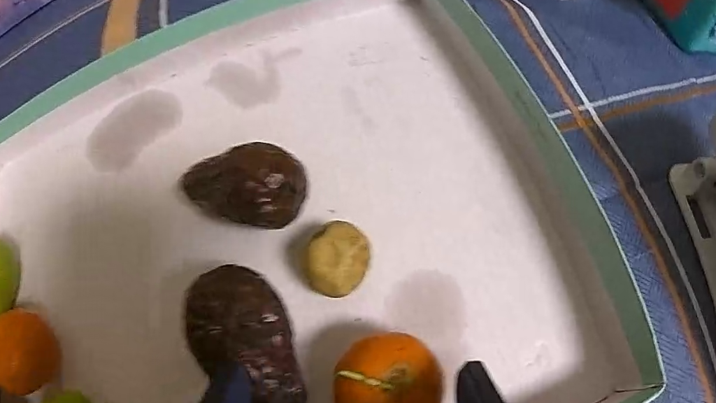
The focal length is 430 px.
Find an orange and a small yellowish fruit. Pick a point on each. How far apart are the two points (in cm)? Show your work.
Orange: pixel (388, 386), depth ≈ 12.0 cm
Small yellowish fruit: pixel (338, 257), depth ≈ 14.3 cm
Gap in the image plane ≈ 4.0 cm
Depth gap = 14.3 − 12.0 = 2.3 cm
Straight-line distance = √(gap in the image plane² + depth gap²) = √(4.0² + 2.3²) = 4.6 cm
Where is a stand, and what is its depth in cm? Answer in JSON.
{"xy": [710, 255], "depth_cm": 14.6}
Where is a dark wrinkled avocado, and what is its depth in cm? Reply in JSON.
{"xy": [244, 338], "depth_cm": 13.0}
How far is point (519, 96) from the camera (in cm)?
15.8
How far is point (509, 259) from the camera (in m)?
0.16
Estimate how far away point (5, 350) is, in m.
0.13
